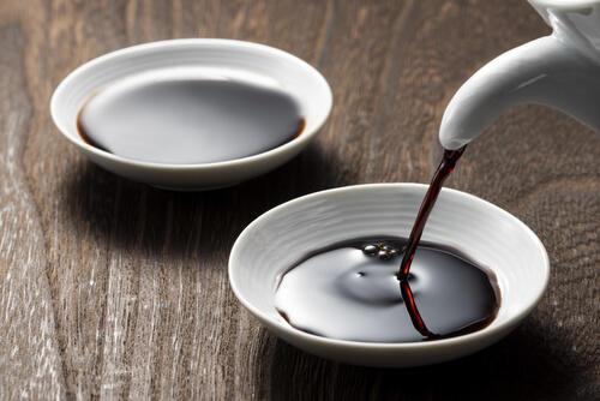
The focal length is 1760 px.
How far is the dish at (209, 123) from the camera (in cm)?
61.1
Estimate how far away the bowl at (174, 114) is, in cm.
61.1
